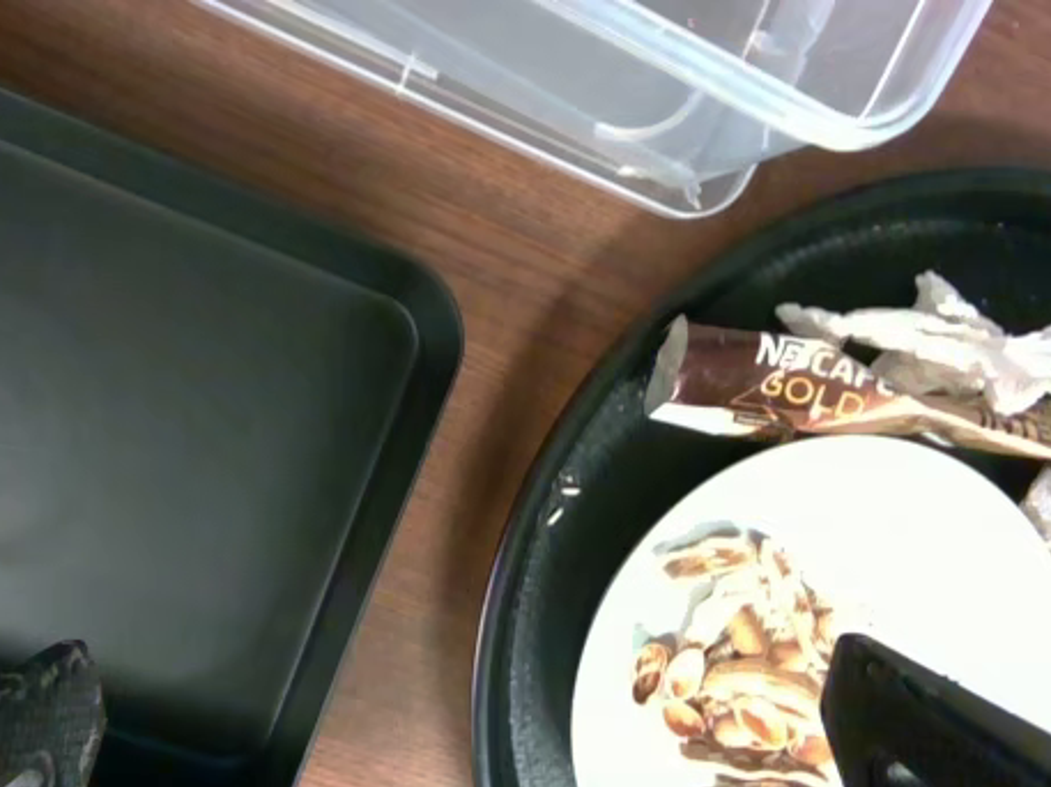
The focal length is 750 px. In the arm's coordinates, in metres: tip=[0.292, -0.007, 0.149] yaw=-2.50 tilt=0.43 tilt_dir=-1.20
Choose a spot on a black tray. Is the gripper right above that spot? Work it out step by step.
Black tray: at (1015, 231)
Spot straight below the gripper: (409, 498)
Error right in the image: about 0.225 m
Error up in the image: about 0.096 m
Image right, in the arm's axes = (cos(yaw), sin(yaw)) = (cos(-2.50), sin(-2.50)) = (-0.801, -0.598)
Image up, in the arm's axes = (-sin(yaw), cos(yaw)) = (0.598, -0.801)
Move = error right * image right + error up * image up = 0.225 * (-0.801, -0.598) + 0.096 * (0.598, -0.801) = (-0.123, -0.211) m
Goal = tip + move = (0.292, -0.007) + (-0.123, -0.211) = (0.169, -0.218) m
Length of the move = sqrt((-0.123)^2 + (-0.211)^2) = 0.244 m
Lined up (within 0.02 m)? 0.244 >= 0.02, so no
